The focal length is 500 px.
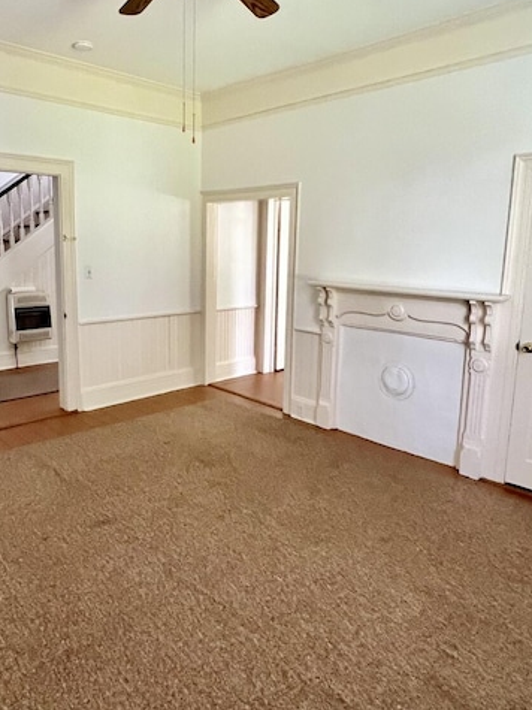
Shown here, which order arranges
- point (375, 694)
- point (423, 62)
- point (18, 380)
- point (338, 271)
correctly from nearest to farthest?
point (375, 694) < point (423, 62) < point (338, 271) < point (18, 380)

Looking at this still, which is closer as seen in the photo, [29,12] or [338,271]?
[29,12]

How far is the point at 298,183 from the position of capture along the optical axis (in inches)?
169

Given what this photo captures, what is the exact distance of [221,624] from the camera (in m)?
2.11

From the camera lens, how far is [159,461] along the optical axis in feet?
11.7

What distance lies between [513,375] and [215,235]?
3156mm

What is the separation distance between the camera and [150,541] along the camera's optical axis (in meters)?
2.62

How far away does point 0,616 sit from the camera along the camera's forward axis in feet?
6.69

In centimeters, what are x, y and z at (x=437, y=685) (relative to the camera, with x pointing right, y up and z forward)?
(58, -116, 193)

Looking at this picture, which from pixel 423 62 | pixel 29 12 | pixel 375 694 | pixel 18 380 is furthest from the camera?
pixel 18 380

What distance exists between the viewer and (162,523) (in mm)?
2788

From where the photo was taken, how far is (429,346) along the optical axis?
3764 mm

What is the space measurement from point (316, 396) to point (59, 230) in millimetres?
2640

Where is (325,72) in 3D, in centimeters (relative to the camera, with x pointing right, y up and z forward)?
(44, 226, 397)

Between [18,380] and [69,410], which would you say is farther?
[18,380]

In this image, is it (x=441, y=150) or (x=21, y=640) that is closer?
(x=21, y=640)

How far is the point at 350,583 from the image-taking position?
7.99ft

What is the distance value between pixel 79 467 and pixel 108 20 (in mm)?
2989

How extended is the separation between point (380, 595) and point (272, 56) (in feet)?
12.1

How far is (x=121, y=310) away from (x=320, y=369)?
195cm

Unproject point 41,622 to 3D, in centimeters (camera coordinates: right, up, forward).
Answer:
(-93, -109, 203)

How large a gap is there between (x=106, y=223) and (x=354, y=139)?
7.34 feet

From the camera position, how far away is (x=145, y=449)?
3.74 metres
